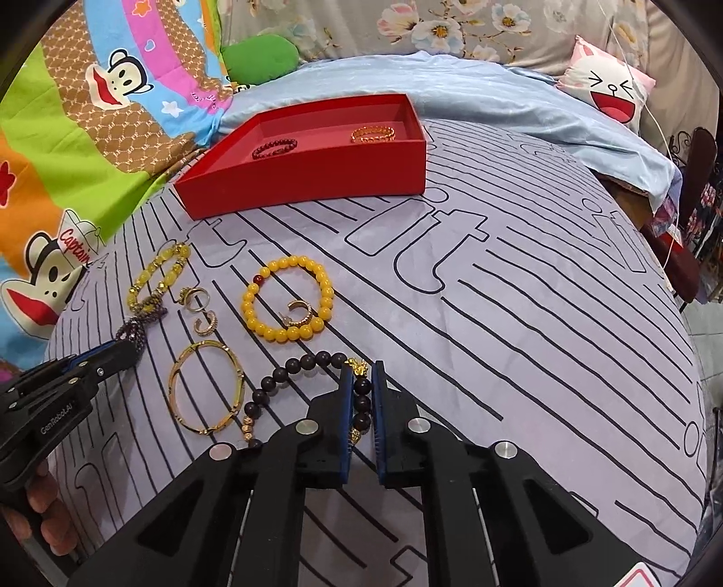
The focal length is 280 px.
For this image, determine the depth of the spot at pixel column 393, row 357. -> roughly 0.142 m
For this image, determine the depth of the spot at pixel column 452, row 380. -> roughly 0.130 m
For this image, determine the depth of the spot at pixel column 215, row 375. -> roughly 0.146 m
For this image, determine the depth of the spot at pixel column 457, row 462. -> roughly 0.061 m
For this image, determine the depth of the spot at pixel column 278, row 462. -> roughly 0.062 m
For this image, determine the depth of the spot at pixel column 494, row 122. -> roughly 0.414 m
